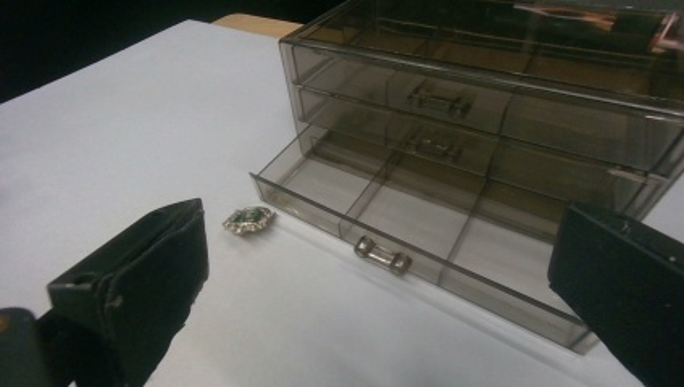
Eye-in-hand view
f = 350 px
Operator: I want to know how far point (333,136) is from point (310,355).
a: 41 mm
b: 81 mm
c: 159 mm
Robot: c
Operator: I want to know how far the brooch at (249,218) is from point (231,152).
a: 98 mm
b: 149 mm
c: 64 mm
d: 228 mm
Robot: a
Operator: I want to know how far point (352,173) is from point (294,136).
a: 38 mm
b: 80 mm
c: 353 mm
d: 168 mm
Robot: b
Operator: I want to know how far point (220,257) is from point (289,318).
a: 106 mm
b: 71 mm
c: 32 mm
d: 48 mm
Robot: b
